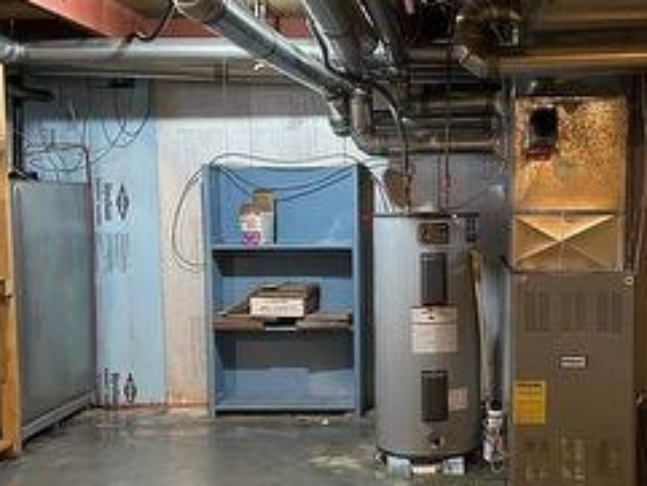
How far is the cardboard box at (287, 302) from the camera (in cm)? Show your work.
Edge pixels: (247, 303), (319, 300)
True size: about 41.4 cm
Apparent size = sqrt((319 - 247)^2 + (303 - 300)^2) = 72 px
Focal length: about 890 px
Distance = focal length * true size / apparent size = 890 * 41.4 / 72 = 511.8 cm
